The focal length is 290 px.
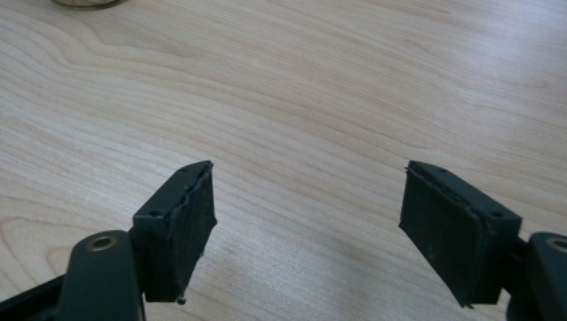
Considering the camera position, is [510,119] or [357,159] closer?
[357,159]

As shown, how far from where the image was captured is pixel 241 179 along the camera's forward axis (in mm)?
144

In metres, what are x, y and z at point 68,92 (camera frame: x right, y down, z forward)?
(-0.126, -0.040, 0.170)

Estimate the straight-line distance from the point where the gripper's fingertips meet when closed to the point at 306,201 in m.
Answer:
0.031

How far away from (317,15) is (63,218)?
212 mm

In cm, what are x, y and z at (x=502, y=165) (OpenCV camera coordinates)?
(12.0, 0.3, 15.7)

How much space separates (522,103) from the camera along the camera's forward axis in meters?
0.185

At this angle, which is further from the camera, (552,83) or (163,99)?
(552,83)

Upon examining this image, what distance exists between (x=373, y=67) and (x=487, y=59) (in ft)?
0.286

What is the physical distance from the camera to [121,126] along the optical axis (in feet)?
0.521

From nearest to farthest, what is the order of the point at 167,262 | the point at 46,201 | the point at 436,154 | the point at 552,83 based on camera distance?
the point at 167,262 → the point at 46,201 → the point at 436,154 → the point at 552,83

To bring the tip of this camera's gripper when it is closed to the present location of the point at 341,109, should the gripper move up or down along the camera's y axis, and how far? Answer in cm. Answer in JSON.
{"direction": "up", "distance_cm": 3.7}

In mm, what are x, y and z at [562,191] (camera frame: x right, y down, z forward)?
(145, 16, 150)

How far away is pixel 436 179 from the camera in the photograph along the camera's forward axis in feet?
0.264

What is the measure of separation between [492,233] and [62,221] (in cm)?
15.9

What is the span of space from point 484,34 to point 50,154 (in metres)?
0.303

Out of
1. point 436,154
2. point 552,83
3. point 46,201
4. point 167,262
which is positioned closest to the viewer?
point 167,262

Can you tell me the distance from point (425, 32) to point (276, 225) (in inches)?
7.60

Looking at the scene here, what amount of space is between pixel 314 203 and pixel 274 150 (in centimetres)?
3.6

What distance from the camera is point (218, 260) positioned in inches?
4.83

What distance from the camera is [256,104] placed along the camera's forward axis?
0.172 m

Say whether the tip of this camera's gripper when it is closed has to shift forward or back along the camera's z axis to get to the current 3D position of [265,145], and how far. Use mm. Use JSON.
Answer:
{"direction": "forward", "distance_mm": 44}

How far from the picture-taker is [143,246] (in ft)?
0.217

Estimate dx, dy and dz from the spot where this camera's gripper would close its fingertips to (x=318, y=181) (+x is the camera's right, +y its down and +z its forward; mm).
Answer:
(9, 4, 34)

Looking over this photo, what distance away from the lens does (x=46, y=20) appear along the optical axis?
20.7 cm

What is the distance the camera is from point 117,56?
19.0 centimetres

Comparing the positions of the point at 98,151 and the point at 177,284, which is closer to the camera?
the point at 177,284
